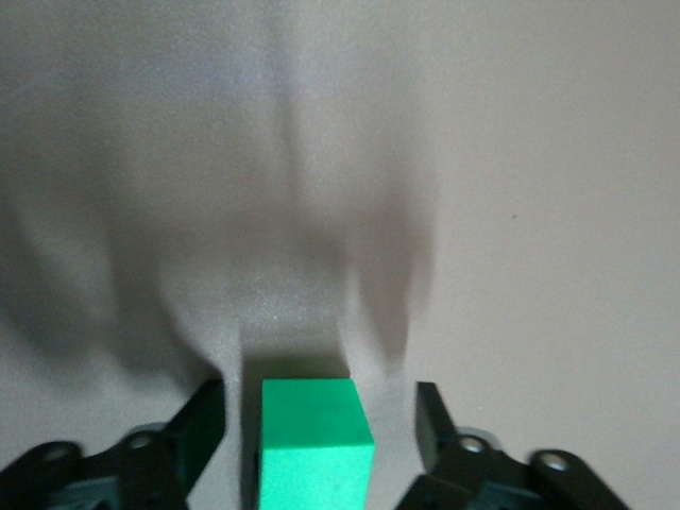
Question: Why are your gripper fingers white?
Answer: They aren't white; they're black.

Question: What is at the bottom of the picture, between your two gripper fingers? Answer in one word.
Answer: Block

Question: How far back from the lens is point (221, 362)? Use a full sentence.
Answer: As far as I can tell, point (221, 362) is 5.9 inches from the camera.

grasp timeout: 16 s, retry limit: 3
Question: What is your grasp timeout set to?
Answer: 16 seconds

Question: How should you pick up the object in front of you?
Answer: Center it between your fingers and close them gently on its opposite sides.

